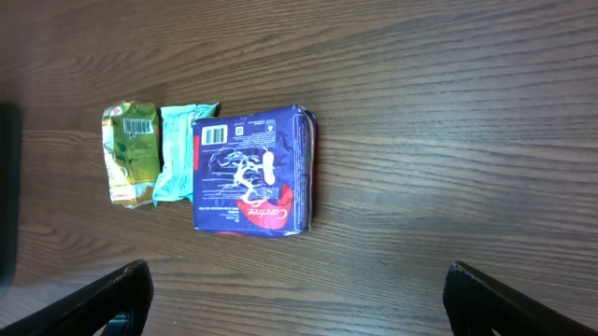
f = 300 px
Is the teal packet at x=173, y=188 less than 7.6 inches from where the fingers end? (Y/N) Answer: N
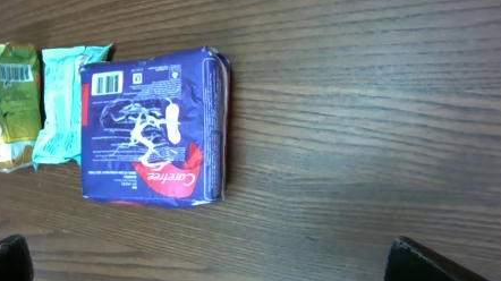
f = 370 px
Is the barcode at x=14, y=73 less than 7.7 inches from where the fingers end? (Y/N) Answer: N
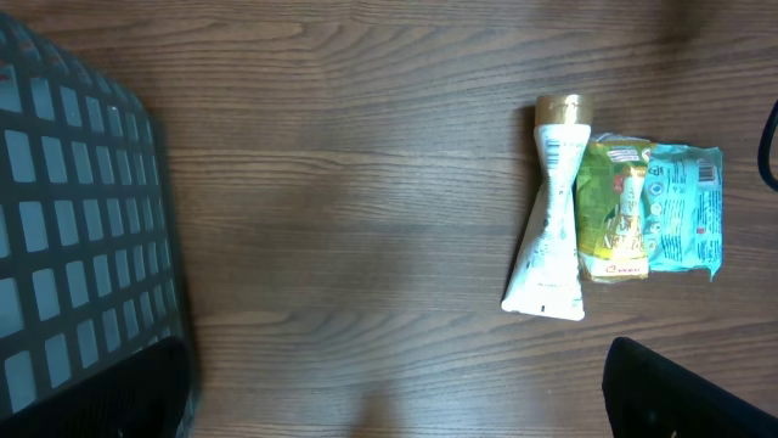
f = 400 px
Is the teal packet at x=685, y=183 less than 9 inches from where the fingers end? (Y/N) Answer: N
